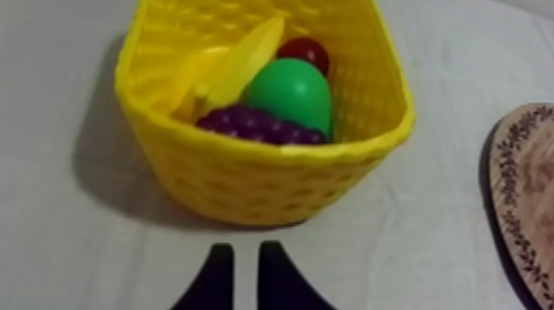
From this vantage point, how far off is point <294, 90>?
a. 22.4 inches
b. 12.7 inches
b
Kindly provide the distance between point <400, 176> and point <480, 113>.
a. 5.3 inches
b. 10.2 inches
a
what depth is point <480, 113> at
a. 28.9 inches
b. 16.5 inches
b
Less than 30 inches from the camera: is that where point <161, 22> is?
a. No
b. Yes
b
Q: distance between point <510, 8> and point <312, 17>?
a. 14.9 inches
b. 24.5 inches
a
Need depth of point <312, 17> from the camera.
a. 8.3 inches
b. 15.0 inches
b
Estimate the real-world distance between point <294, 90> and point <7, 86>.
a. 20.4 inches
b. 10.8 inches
b
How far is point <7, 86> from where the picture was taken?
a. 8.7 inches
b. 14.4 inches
b
